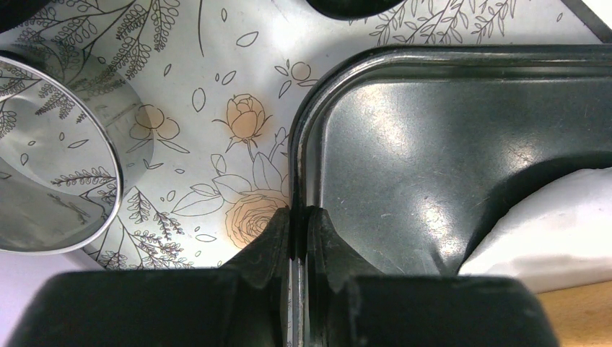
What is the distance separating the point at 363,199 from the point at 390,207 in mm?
16

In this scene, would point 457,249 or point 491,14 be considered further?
point 457,249

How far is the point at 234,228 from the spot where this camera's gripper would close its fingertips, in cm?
3.7

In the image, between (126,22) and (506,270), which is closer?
(126,22)

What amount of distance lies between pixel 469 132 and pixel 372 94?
0.051 m

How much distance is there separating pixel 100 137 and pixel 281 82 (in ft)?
0.258

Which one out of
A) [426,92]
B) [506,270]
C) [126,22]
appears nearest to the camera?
[126,22]

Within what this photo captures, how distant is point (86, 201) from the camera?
141mm

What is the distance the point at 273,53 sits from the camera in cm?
11.9

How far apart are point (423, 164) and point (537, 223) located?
70mm

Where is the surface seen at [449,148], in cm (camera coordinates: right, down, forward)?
(6.7, -1.3, 14.5)

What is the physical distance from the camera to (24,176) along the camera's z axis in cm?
13.3

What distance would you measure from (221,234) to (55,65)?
0.096m

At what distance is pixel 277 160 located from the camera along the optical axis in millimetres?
141

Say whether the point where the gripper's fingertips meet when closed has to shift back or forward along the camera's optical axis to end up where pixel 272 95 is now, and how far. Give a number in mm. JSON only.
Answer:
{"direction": "back", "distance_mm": 22}

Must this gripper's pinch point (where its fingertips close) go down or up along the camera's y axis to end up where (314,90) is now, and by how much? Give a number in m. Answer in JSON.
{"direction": "up", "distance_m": 0.053}

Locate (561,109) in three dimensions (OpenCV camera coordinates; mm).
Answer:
(117, -31, 141)

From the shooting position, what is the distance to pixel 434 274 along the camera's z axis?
187 mm

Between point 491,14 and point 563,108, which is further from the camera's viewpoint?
point 563,108

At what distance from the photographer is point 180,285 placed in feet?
0.107

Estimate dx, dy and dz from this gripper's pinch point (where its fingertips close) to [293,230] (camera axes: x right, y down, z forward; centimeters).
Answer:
(-0.3, 0.0, -3.8)

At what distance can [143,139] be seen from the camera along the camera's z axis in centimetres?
12.7

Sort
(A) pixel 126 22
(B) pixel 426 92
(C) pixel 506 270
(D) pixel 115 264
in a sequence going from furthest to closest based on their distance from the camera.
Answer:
(C) pixel 506 270 → (D) pixel 115 264 → (B) pixel 426 92 → (A) pixel 126 22

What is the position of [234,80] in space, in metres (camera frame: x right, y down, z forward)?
(-0.029, -0.038, 0.123)

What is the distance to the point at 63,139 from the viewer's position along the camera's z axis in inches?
4.98

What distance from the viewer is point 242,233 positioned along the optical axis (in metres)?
0.159

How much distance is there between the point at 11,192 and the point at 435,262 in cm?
21.4
